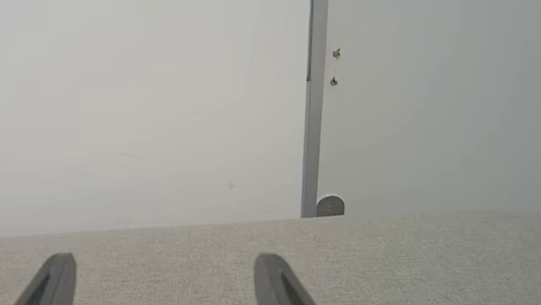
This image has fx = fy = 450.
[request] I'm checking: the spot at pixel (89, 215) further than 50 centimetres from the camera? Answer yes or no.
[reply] yes
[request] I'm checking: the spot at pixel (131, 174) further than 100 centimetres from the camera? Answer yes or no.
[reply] no
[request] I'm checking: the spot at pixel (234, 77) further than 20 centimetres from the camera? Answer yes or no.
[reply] yes
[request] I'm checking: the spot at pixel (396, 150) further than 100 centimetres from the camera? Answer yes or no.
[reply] no
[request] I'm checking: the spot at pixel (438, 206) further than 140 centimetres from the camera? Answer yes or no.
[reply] no
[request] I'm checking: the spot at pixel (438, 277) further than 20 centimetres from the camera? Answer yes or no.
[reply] yes
